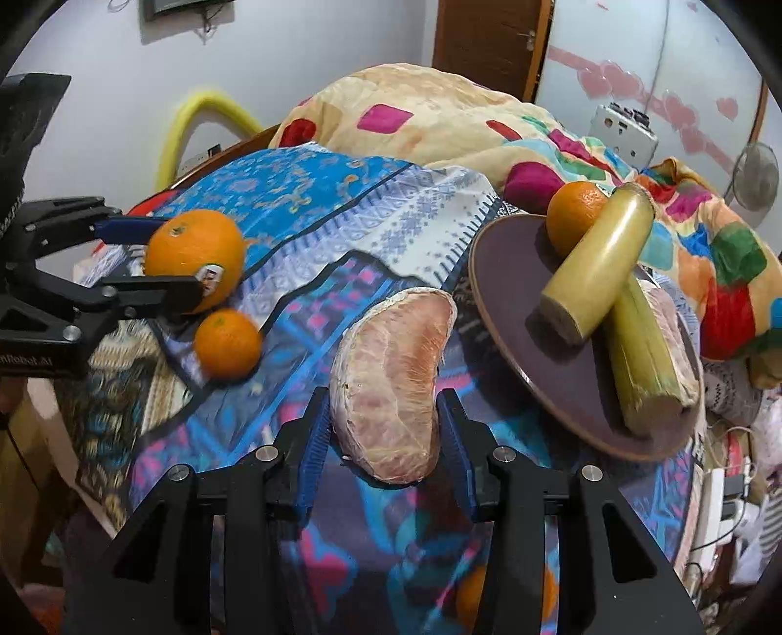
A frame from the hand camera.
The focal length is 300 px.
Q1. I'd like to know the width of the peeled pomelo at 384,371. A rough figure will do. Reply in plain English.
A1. Approximately 4cm.

